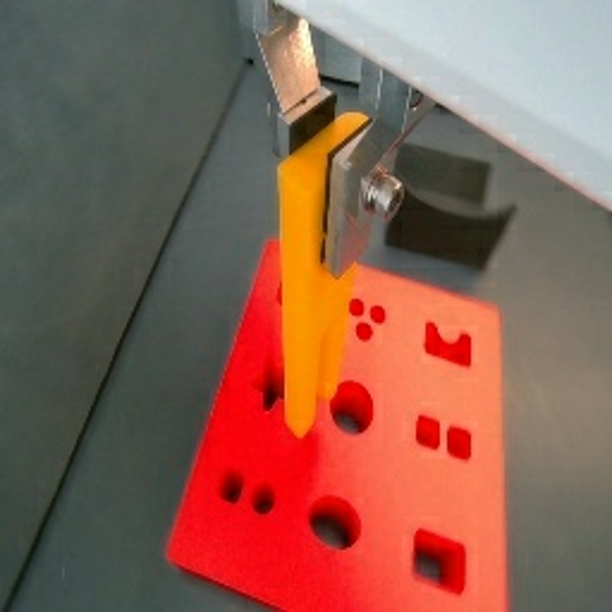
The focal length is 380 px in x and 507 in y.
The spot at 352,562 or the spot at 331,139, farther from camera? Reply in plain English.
I'd go with the spot at 352,562.
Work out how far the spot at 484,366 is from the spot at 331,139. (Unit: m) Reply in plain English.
roughly 0.261 m
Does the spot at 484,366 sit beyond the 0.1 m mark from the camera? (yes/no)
yes
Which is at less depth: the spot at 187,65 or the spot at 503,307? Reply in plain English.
Going with the spot at 503,307.
